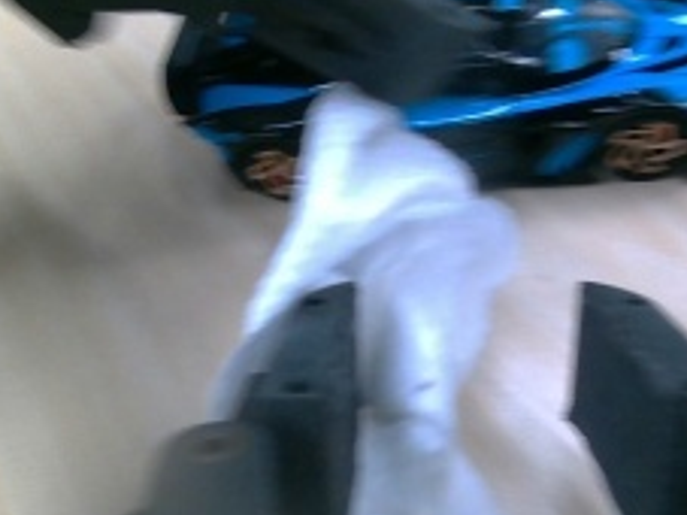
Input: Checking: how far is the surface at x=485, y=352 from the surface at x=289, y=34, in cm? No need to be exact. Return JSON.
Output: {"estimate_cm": 8}
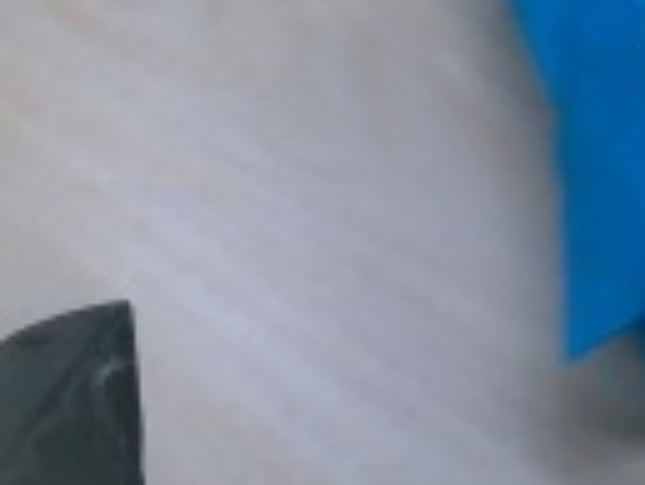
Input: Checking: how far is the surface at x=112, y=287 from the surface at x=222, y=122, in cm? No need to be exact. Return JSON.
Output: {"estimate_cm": 4}
